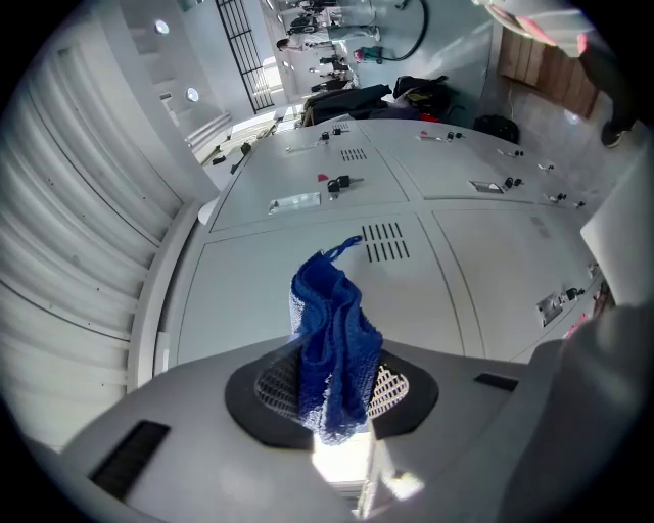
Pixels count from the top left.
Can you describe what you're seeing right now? I see a blue mesh item in front of a bank of light grey lockers with keys in their locks, with a corrugated white surface to one side and people in the background.
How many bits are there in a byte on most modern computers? Eight bits
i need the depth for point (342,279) 12.9 cm
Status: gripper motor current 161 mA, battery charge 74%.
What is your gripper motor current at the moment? My gripper motor current is 161 mA.
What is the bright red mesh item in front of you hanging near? It's blue, not red; it's near grey lockers.
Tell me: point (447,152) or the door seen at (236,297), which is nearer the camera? The door seen at (236,297)
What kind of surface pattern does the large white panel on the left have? Parallel ridges, like corrugation
